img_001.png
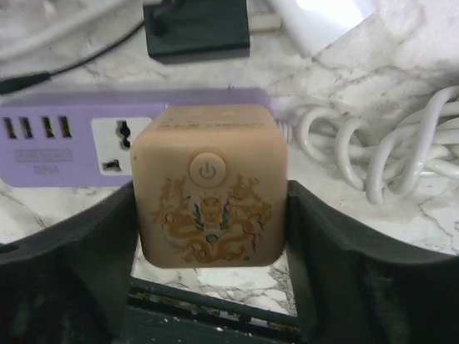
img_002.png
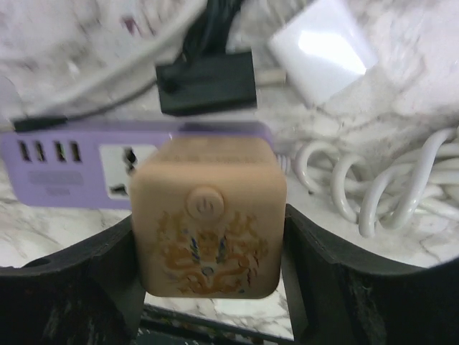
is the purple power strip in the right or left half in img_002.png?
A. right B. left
B. left
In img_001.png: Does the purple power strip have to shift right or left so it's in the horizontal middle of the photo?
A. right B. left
A. right
